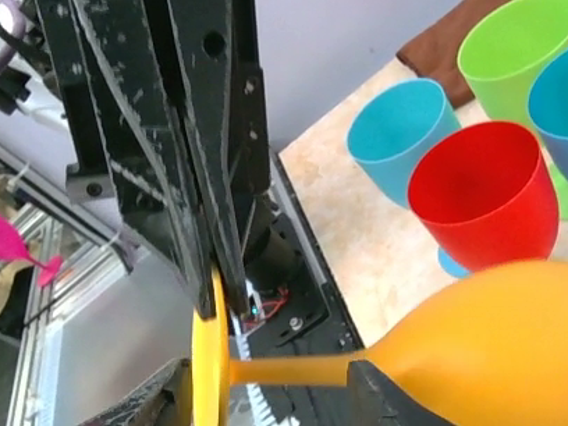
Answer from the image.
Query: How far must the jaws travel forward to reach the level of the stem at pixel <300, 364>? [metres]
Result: About 0.013 meters.
